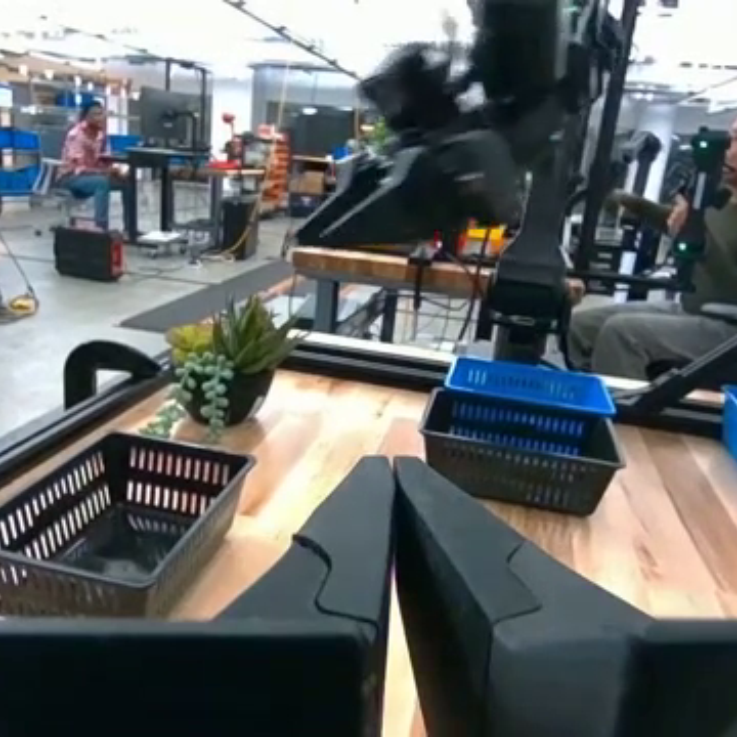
### What's the approach distance from the fingertips to the black basket at (525, 453), in centimetres?
~34.7 cm

### The gripper needs to line up with the black basket at (525, 453); what side-to-side move does that take, in centimetres?
right 12.6 cm

